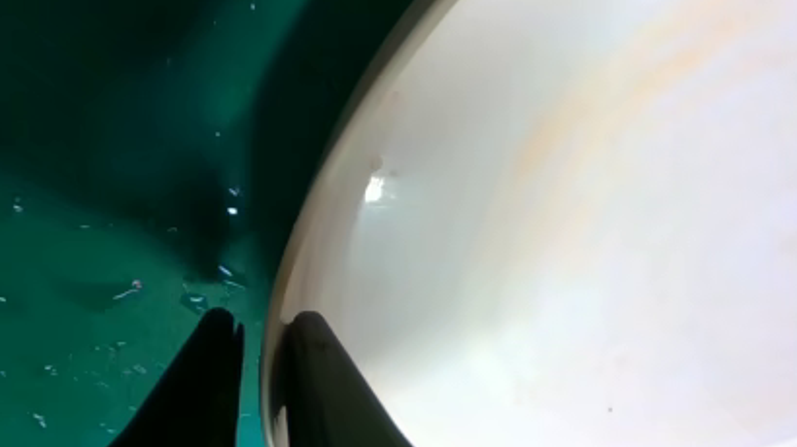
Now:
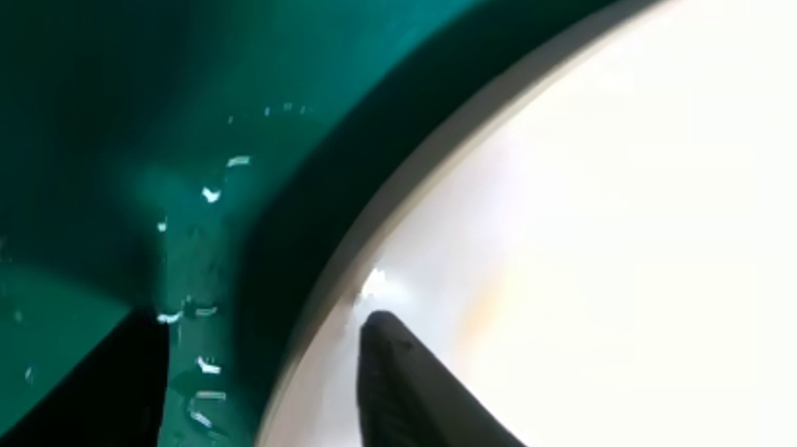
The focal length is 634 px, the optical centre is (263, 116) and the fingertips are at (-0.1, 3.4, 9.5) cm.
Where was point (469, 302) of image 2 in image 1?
[528, 131]
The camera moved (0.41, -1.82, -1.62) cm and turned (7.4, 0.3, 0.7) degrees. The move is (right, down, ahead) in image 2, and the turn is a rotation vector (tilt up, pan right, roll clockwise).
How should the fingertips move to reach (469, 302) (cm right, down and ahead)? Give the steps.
Match in image 1: (528, 131)
Lens distortion: small
Without the rotation = (528, 131) rotated by (-7.4, -0.3, -0.7) degrees = (528, 210)
Shift in y = 210 − 302 = -92 px
Pixels from centre = 210 − 116 = 94 px
Depth = (focal length × move down − pixels from centre × move ahead) ÷ shift = (634 × (-1.82) − 94 × (-1.62)) ÷ (-92) = (-1153.88 − (-152.28)) ÷ (-92) = -1001.6 ÷ (-92) = 10.9 cm
Right of the camera = (x − centre x) × depth ÷ focal length = (469 − 263) × 10.9 ÷ 634 = 3.5 cm
Down from the camera = (y − centre y) × depth ÷ focal length = (302 − 116) × 10.9 ÷ 634 = 3.2 cm
Offset = (right, down, depth) − fingertips = (3.5, 3.2, 10.9) − (-0.1, 3.4, 9.5) = (3.6, -0.2, 1.4) cm
Between the fingers? maybe
